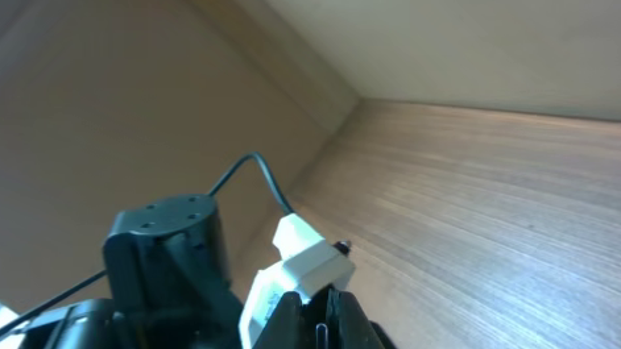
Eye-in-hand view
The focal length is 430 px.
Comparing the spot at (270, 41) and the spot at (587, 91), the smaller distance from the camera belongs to the spot at (587, 91).
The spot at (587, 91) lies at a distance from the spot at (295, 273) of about 0.41 meters.
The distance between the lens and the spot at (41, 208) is 0.84 meters.
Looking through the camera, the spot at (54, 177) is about 0.83 meters away.
